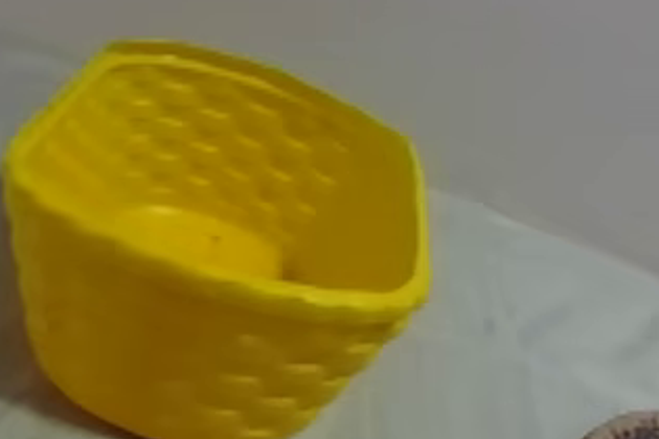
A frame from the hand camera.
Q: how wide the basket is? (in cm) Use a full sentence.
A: The real-world width of the basket is close to 17.6 centimeters.
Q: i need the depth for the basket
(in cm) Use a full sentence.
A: The z-distance from the camera to the basket is 52.8 centimeters.
